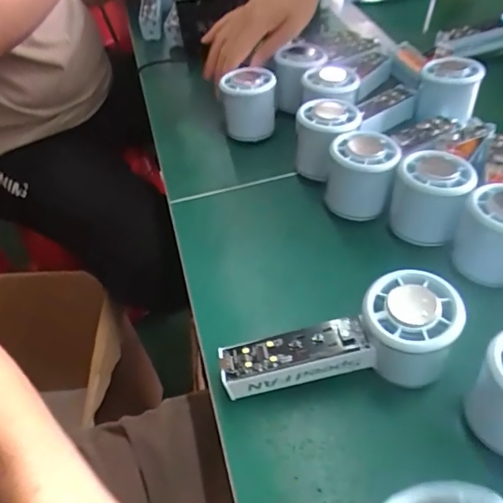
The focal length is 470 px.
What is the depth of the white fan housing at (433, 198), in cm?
39.2
